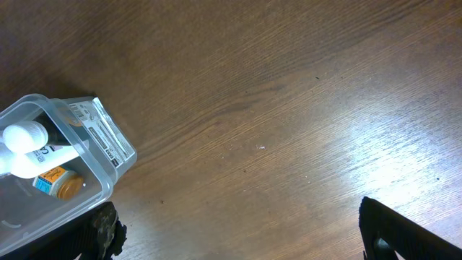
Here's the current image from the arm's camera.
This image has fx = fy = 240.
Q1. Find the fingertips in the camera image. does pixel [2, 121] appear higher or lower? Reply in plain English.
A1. Pixel [2, 121] is higher in the camera image.

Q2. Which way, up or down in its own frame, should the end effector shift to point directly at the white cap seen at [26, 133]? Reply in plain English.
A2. In the gripper frame, pointing straight at the white cap seen at [26, 133] requires the gripper to move down.

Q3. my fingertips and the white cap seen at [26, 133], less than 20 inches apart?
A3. yes

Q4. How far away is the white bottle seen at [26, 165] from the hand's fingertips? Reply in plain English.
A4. That's about 10.5 inches.

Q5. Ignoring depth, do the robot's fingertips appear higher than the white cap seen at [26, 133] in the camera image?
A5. No.

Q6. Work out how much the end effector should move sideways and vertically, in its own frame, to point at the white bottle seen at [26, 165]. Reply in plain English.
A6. The gripper should go 8.6 inches left and 2.7 inches down.

